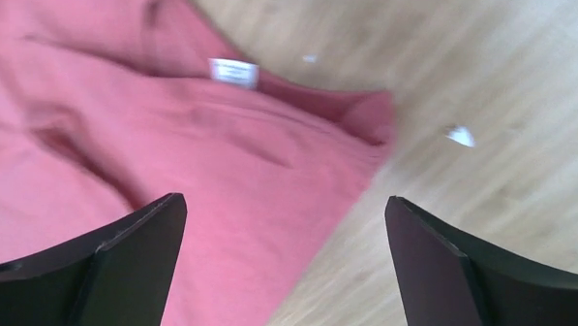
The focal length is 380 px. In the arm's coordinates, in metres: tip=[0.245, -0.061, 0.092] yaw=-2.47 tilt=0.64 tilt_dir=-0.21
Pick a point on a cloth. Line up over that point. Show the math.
Cloth: pixel (105, 116)
Spot straight below the gripper: (342, 141)
Gap right in the image ≈ -0.198 m
Gap up in the image ≈ -0.014 m, after correcting for the viewing angle (in raw pixels, the point is above the landing spot)
Image right, in the arm's axes = (cos(yaw), sin(yaw)) = (cos(-2.47), sin(-2.47)) = (-0.783, -0.622)
Image up, in the arm's axes = (-sin(yaw), cos(yaw)) = (0.622, -0.783)
Move = gap right · image right + gap up · image up = -0.198 · (-0.783, -0.622) + (-0.014) · (0.622, -0.783) = (0.146, 0.134) m
Goal = tip + move = (0.245, -0.061) + (0.146, 0.134) = (0.391, 0.073) m
Length of the move = √(0.146² + 0.134²) = 0.198 m
Lined up to begin with (within 0.02 m)? 0.198 ≥ 0.02, so no
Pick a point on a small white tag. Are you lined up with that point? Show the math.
Small white tag: pixel (237, 73)
Spot straight below the gripper: (342, 141)
Gap right in the image ≈ -0.073 m
Gap up in the image ≈ 0.031 m
Image right, in the arm's axes = (cos(yaw), sin(yaw)) = (cos(-2.47), sin(-2.47)) = (-0.783, -0.622)
Image up, in the arm's axes = (-sin(yaw), cos(yaw)) = (0.622, -0.783)
Move = gap right · image right + gap up · image up = -0.073 · (-0.783, -0.622) + 0.031 · (0.622, -0.783) = (0.076, 0.021) m
Goal = tip + move = (0.245, -0.061) + (0.076, 0.021) = (0.321, -0.040) m
Length of the move = √(0.076² + 0.021²) = 0.079 m
Lined up (within 0.02 m)? 0.079 ≥ 0.02, so no
